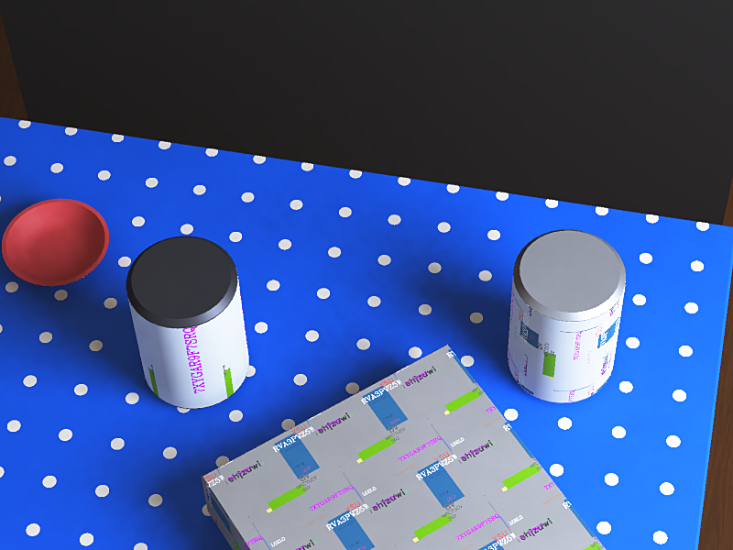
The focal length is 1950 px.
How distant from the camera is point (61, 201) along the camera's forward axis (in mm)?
1441

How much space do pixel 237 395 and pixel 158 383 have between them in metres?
0.059

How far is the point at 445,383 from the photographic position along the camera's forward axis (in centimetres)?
130.7

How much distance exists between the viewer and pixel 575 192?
198.2cm

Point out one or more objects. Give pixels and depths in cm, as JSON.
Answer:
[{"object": "can", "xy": [564, 315], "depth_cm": 126.4}]

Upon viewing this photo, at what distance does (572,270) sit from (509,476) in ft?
0.462

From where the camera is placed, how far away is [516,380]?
135.9cm

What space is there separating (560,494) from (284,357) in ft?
0.773

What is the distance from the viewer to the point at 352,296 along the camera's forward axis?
55.45 inches

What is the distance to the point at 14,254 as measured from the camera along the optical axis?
1.424 m

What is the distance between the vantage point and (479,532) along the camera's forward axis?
1.243 metres

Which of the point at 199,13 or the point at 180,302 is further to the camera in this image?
the point at 199,13

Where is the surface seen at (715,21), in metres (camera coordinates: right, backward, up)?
(0.311, -1.741, 0.226)

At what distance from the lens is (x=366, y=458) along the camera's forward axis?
127.5cm

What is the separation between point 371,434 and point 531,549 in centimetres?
13.3

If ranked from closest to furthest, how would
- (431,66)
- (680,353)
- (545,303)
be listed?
(545,303)
(680,353)
(431,66)

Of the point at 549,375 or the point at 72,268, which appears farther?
the point at 72,268

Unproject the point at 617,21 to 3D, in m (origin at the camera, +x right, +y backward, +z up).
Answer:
(0.227, -1.767, 0.229)
